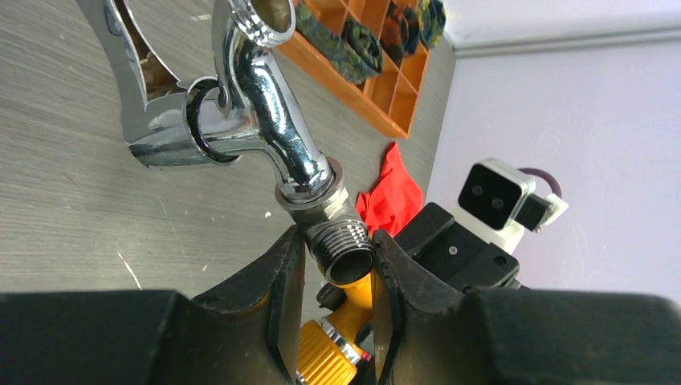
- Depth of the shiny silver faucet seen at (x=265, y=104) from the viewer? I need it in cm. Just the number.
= 10.1
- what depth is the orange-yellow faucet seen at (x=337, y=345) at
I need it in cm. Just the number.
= 17.8
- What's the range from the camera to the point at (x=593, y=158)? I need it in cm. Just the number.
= 72.1
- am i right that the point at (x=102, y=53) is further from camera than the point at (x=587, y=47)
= nope
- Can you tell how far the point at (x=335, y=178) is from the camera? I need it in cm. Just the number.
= 11.9
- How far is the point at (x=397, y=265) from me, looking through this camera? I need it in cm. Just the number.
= 9.9
